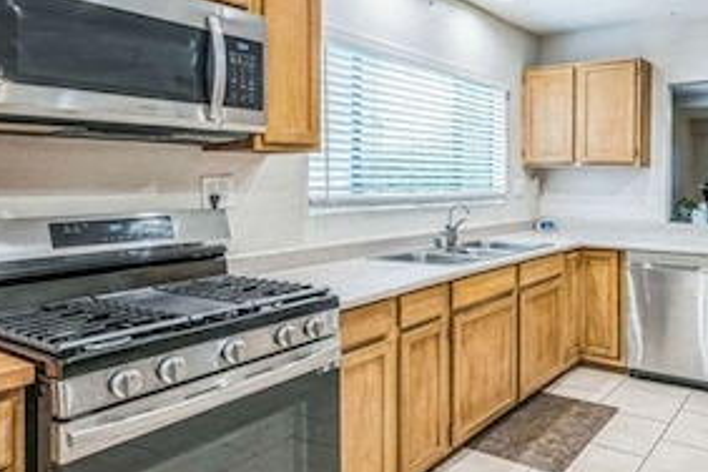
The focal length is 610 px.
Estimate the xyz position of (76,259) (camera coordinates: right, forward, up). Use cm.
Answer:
(-79, 214, -6)

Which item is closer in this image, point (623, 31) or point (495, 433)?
point (495, 433)

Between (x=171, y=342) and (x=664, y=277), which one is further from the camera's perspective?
(x=664, y=277)

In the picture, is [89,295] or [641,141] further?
[641,141]

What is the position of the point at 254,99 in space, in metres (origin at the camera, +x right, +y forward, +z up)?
(-0.31, 2.28, 0.49)

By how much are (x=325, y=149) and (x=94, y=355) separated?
1.73 meters

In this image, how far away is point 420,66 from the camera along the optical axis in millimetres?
3618

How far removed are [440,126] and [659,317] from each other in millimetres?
1819

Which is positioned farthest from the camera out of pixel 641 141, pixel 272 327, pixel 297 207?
pixel 641 141

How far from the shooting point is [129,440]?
1.60 m

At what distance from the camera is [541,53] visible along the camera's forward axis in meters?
4.61

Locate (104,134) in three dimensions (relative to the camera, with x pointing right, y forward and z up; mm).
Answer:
(-742, 2181, 330)

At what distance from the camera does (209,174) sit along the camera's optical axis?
262 centimetres

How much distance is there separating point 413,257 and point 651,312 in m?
1.55

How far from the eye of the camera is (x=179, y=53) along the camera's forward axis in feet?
6.90

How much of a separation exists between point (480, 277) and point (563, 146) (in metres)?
1.79

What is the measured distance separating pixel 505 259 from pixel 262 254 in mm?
1185

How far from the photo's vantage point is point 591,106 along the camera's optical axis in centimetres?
404

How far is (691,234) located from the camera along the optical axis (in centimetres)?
381

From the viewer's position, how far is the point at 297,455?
197 cm

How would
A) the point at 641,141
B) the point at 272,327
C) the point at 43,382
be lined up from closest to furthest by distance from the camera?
the point at 43,382
the point at 272,327
the point at 641,141

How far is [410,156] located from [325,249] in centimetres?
88

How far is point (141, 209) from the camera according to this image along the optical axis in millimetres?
2425
